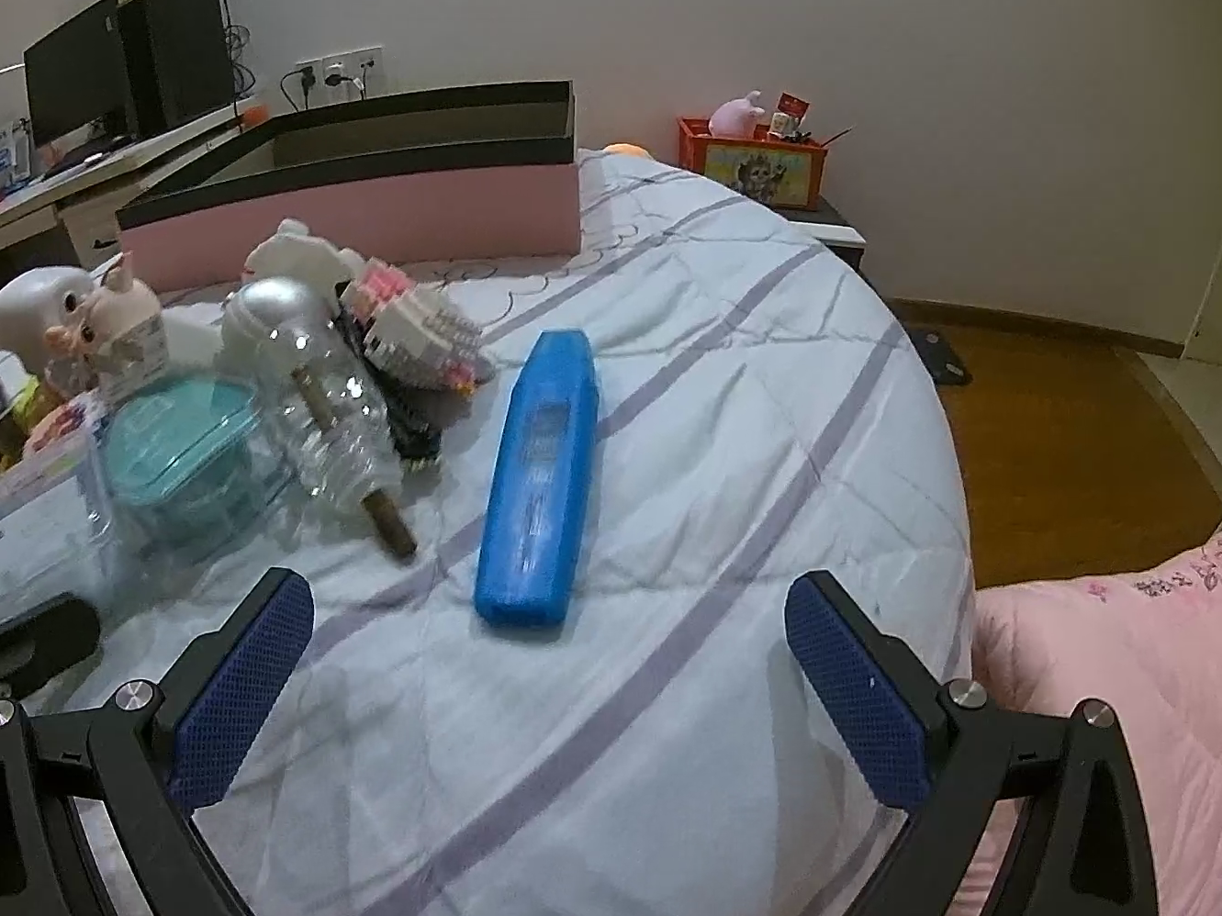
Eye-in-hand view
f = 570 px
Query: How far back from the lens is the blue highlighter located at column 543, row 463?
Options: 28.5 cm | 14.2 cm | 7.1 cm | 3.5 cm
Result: 14.2 cm
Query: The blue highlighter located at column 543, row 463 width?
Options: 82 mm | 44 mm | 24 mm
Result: 24 mm
